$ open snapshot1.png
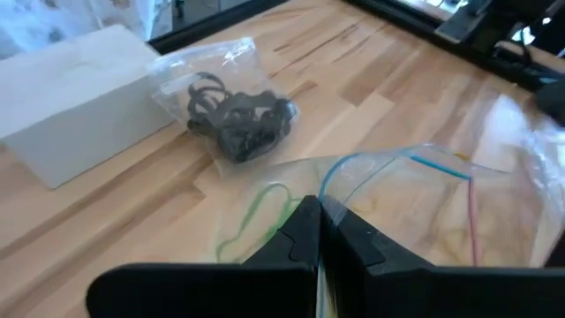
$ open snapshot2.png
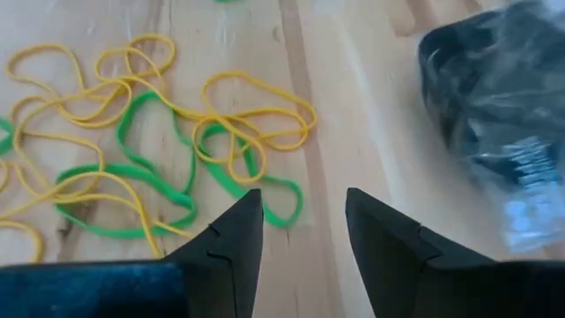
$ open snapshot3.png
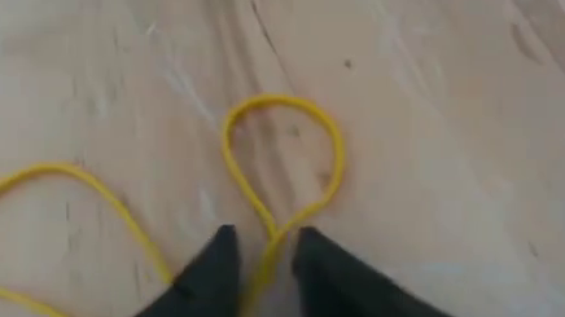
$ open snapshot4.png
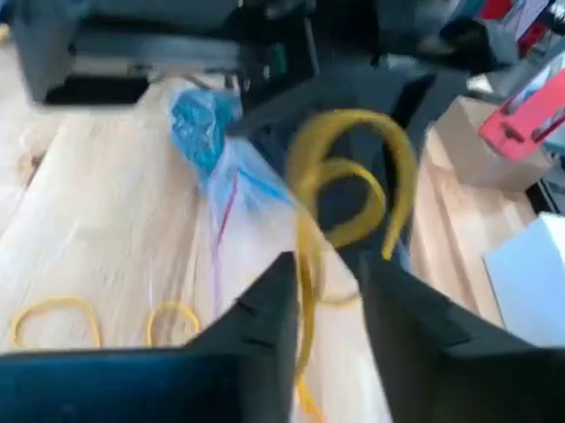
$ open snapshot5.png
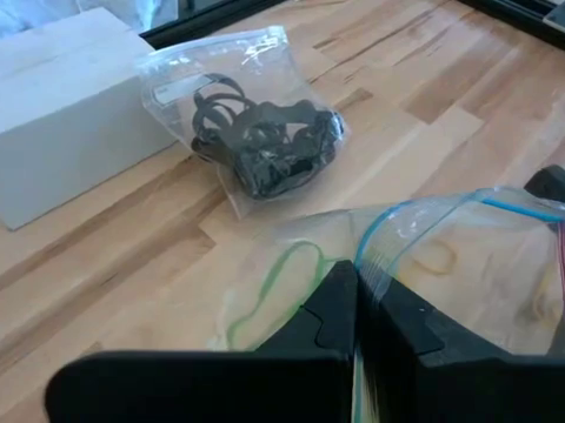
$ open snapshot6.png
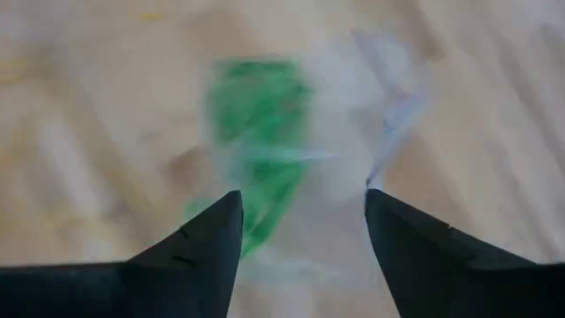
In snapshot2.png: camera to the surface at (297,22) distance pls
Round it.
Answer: 23 cm.
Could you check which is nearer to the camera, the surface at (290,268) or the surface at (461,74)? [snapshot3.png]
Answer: The surface at (290,268).
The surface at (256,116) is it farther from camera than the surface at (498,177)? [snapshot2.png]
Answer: Yes.
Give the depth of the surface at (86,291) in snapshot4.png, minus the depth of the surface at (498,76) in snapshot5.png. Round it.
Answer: -19 cm.
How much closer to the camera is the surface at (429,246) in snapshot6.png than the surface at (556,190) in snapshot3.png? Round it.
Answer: 5 cm.
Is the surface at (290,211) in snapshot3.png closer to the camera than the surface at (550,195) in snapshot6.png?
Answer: Yes.
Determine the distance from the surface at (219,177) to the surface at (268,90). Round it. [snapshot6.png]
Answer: 7 cm.
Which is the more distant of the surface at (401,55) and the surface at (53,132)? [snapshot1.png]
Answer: The surface at (401,55).
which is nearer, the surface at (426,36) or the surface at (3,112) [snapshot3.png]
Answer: The surface at (3,112).
